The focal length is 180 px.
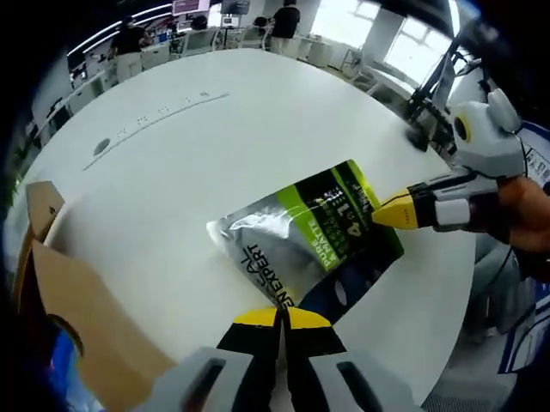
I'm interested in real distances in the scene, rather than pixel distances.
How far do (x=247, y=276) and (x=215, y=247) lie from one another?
0.047 m

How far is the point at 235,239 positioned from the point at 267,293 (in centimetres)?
4.1

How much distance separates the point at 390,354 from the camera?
0.396ft

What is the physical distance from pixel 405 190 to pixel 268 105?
0.812 ft

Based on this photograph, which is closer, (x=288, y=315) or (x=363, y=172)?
(x=288, y=315)

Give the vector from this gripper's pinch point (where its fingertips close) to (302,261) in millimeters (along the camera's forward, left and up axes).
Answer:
(11, -17, 22)

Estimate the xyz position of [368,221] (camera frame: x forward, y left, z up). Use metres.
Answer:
(0.164, -0.083, 0.002)

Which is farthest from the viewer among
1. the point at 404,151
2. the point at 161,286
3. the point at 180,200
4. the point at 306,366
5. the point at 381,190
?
the point at 404,151

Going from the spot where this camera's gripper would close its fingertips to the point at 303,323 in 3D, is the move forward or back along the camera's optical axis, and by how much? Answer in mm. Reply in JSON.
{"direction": "back", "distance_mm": 41}

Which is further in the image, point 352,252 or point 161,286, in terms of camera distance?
point 352,252

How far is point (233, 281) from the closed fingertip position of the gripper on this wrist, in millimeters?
38

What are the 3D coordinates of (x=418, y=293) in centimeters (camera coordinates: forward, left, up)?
(15.5, -15.7, -8.2)

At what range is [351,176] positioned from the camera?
0.552ft

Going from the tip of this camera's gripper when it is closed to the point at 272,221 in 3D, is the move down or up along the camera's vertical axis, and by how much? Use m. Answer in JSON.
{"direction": "up", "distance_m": 0.052}

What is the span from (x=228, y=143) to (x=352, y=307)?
0.221 metres

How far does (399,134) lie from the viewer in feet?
1.073

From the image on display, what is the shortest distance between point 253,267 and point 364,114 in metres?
0.402

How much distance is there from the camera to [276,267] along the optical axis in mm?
119

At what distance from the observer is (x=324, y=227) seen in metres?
0.148

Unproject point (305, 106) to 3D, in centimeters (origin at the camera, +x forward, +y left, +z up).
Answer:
(27.7, -4.0, 21.2)

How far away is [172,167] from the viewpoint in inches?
6.59

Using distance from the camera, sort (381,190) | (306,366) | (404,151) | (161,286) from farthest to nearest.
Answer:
1. (404,151)
2. (381,190)
3. (161,286)
4. (306,366)

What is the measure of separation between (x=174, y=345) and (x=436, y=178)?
0.940ft

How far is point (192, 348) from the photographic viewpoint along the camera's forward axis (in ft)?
0.330

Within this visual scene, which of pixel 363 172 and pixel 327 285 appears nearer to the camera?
pixel 327 285

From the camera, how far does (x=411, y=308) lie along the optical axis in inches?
5.74

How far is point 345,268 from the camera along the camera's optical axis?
0.147 metres
